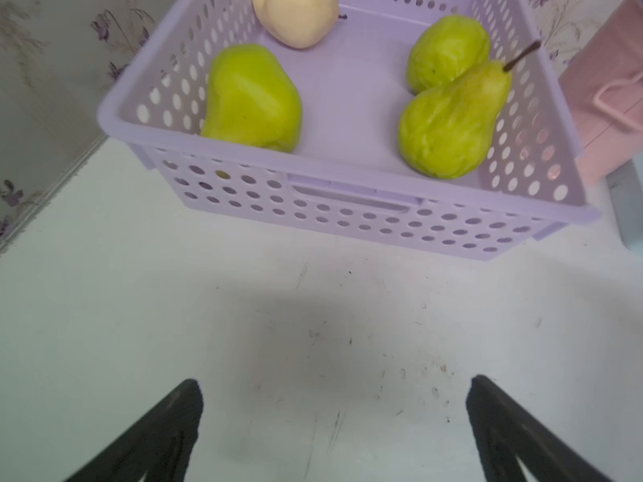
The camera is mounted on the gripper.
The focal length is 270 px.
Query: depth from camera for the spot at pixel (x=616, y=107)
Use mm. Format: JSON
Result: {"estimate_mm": 182}
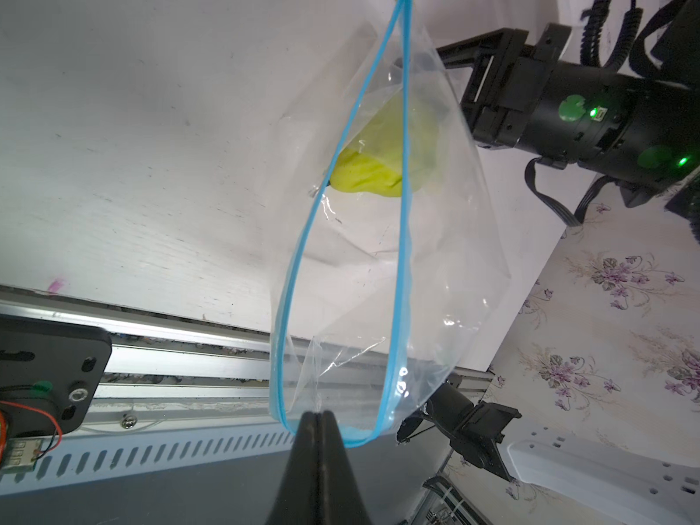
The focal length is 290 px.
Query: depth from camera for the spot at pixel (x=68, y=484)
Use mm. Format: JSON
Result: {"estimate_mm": 196}
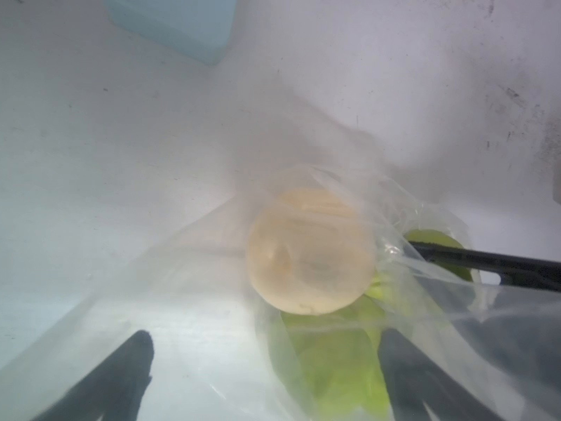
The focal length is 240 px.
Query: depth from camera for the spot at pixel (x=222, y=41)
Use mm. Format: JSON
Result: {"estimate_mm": 125}
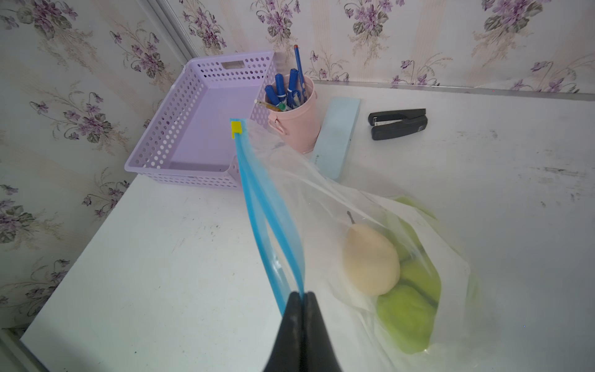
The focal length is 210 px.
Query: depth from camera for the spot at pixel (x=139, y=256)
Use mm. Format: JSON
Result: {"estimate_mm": 423}
